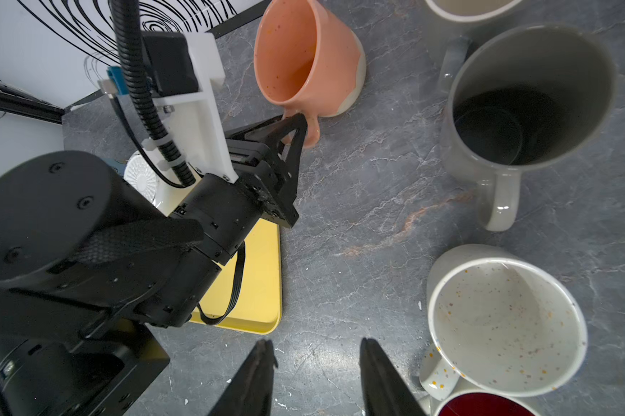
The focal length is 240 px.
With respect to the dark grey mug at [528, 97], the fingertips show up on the left side of the frame.
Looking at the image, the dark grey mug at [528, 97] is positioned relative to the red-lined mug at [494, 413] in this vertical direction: up.
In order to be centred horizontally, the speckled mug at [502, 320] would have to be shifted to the left.
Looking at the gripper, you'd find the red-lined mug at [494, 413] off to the right in this shot.
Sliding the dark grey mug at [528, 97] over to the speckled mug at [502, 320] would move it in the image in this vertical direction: down.
